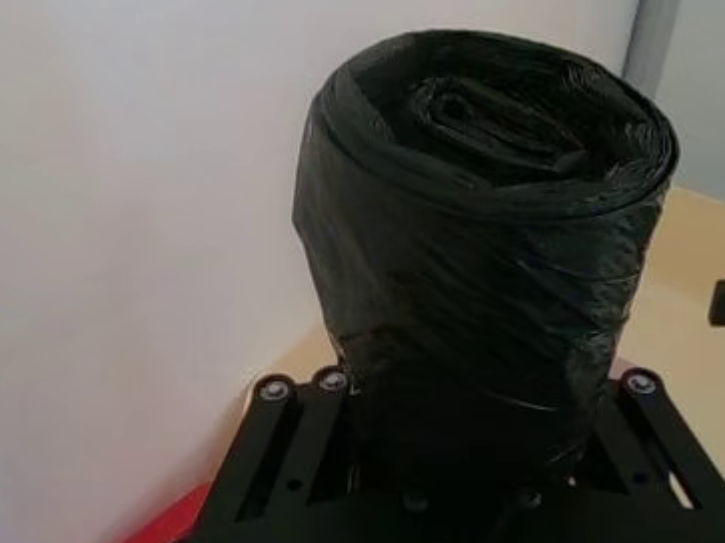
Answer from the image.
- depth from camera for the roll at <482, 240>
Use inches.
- 3.7 inches.
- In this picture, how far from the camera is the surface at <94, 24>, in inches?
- 8.3 inches.
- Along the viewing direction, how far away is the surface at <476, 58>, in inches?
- 4.8 inches.
